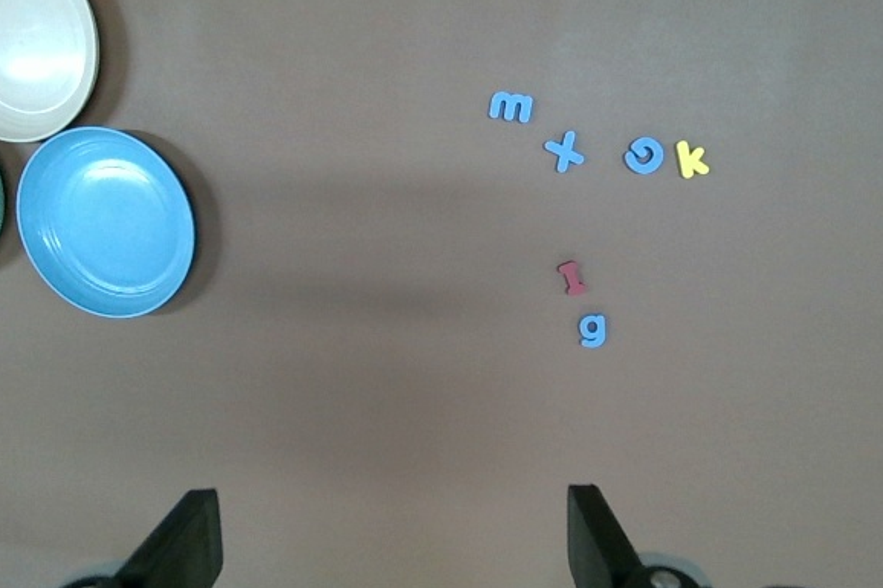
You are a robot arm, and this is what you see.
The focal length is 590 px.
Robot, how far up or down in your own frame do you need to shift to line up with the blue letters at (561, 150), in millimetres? up 134 millimetres
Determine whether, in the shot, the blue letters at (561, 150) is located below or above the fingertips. above
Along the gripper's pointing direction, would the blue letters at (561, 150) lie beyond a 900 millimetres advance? no
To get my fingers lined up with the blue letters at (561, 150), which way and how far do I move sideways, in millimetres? right 131 millimetres
